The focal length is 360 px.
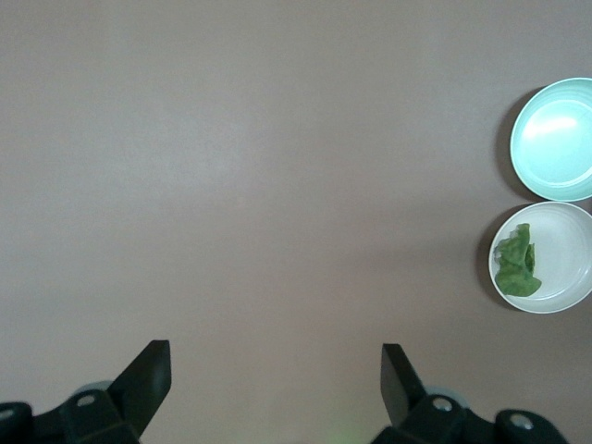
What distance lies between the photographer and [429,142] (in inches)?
24.13

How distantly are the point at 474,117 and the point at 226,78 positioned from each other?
0.426m

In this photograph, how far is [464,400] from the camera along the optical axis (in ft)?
2.224

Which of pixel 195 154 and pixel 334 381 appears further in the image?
pixel 334 381

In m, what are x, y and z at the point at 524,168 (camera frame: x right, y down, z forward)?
(0.384, -0.097, 0.604)

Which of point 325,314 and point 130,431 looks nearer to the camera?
point 130,431

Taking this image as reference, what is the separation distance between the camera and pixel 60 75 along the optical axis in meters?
0.613

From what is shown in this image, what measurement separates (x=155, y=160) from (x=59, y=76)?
8.49 inches

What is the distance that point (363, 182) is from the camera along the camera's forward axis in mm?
625

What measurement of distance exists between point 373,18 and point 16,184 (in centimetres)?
68.9

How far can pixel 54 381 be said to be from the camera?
695 mm

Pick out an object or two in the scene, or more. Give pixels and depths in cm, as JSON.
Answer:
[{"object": "mint-green plate", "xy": [560, 138], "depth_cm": 60.1}, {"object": "lettuce", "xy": [517, 262], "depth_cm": 59.7}]

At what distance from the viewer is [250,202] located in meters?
0.636

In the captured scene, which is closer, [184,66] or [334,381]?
[184,66]

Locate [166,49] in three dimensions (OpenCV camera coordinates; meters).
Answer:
(-0.225, -0.299, 0.602)

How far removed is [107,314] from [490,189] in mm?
735

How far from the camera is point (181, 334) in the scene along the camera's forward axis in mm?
675

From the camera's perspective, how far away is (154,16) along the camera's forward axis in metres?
0.595
